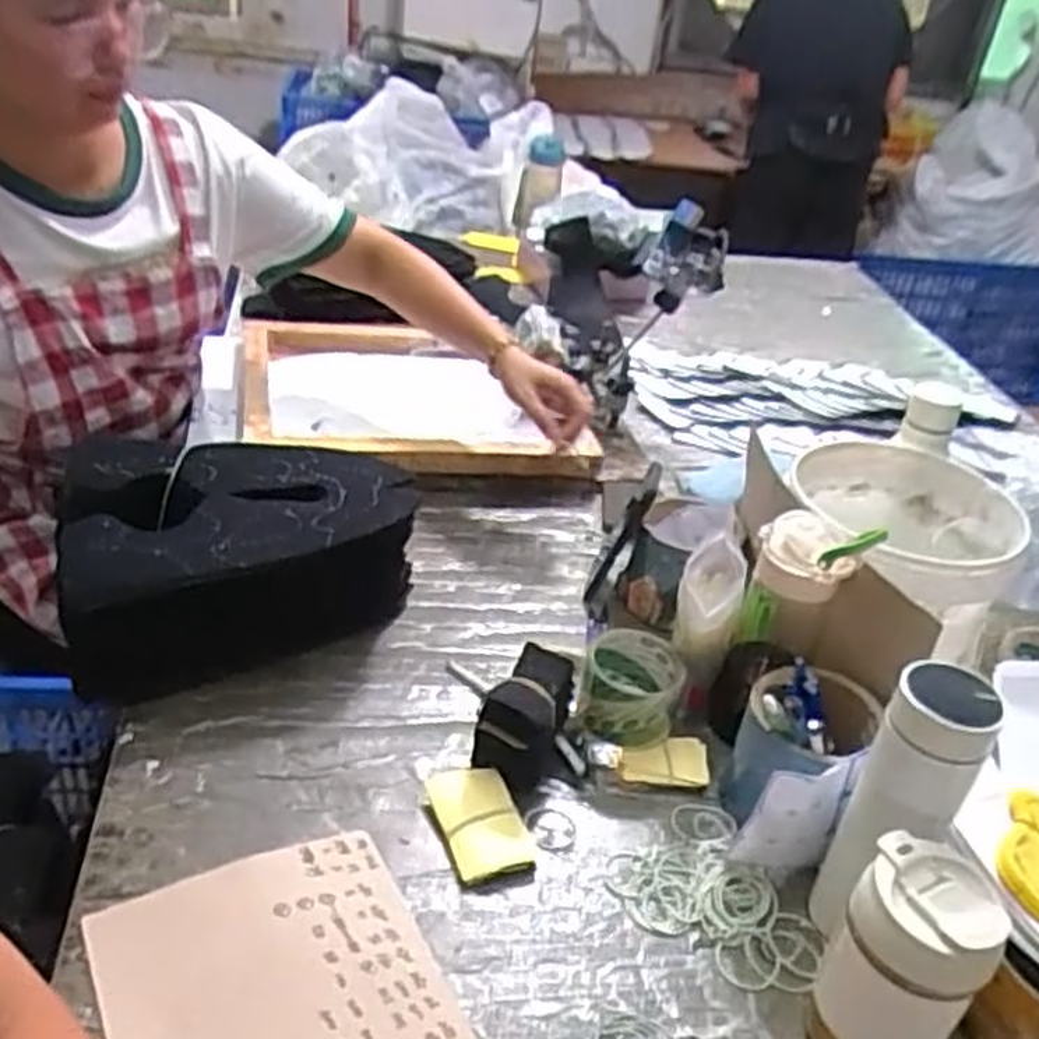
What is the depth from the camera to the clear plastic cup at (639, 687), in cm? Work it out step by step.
Edges: (631, 628), (631, 747)
True span across the view: about 10.3 cm
Span in pixels = 747 - 628 = 119 px
Focal length: about 980 px
Distance = focal length * true span / span in pixels = 980 * 10.3 / 119 = 84.8 cm
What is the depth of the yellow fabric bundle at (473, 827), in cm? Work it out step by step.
Edges: (457, 768), (501, 877)
True span across the view: about 9.1 cm
Span in pixels = sqrt((501 - 457)^2 + (877 - 768)^2) = 118 px
Distance = focal length * true span / span in pixels = 980 * 9.1 / 118 = 75.6 cm
